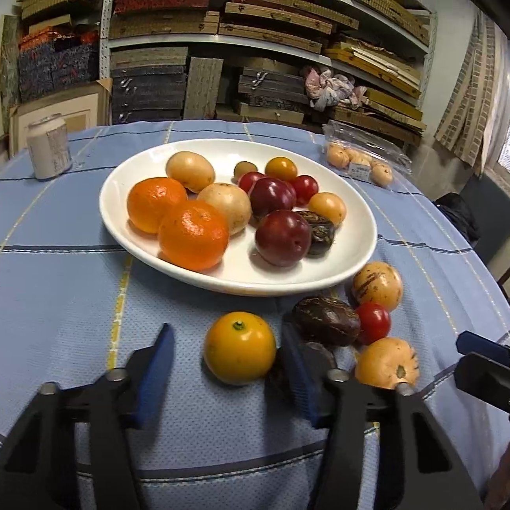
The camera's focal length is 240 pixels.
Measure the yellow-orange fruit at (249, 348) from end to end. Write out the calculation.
Physical size ≈ 3.6 cm
Opposite edges: (203, 348), (276, 348)
Apparent size = 276 - 203 = 73 px
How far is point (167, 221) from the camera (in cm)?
14.3
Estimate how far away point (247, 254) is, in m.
0.184
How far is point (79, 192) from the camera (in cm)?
23.9
